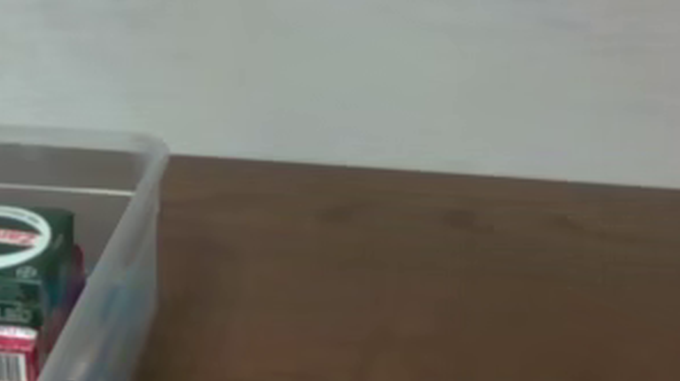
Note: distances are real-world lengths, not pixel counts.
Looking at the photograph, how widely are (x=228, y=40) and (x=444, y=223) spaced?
0.213 meters

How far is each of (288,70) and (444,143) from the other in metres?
0.137

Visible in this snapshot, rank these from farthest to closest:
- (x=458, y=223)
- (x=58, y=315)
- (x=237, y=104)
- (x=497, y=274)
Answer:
(x=237, y=104) → (x=458, y=223) → (x=497, y=274) → (x=58, y=315)

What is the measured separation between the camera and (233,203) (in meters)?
0.551

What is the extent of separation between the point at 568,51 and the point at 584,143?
0.077 metres

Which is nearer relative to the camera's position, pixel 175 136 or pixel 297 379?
pixel 297 379

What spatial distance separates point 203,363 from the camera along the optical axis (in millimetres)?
380

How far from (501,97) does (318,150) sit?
14.7 cm

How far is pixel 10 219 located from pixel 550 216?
0.394 metres

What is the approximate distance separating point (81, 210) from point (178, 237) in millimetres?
109

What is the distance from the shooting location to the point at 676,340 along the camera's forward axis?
1.432ft

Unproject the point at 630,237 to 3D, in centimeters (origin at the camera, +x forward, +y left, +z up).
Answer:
(55.0, -20.4, -3.5)

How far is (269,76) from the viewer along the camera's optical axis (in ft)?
1.916

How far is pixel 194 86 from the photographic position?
23.16 inches

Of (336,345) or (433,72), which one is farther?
(433,72)

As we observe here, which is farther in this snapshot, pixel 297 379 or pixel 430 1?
pixel 430 1

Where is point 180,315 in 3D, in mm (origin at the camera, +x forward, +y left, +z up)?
(417, 92, -72)

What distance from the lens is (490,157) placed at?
0.615 meters

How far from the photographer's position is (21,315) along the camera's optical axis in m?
0.287

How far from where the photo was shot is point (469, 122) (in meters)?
0.602

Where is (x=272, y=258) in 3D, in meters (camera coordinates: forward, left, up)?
(0.486, 0.045, -0.045)

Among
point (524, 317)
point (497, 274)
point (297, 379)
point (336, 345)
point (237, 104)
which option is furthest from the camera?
point (237, 104)

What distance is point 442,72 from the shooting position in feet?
1.915
